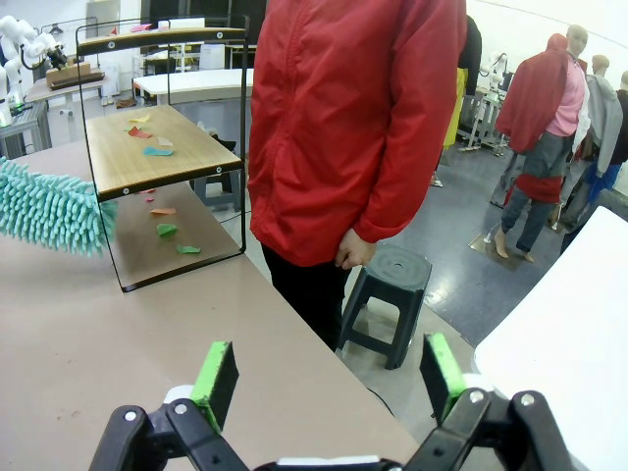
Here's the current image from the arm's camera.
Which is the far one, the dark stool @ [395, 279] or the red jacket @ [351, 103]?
the dark stool
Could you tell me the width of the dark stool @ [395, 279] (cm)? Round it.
27 centimetres
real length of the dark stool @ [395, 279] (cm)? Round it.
42 centimetres
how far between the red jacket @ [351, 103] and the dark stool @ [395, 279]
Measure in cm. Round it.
86 centimetres
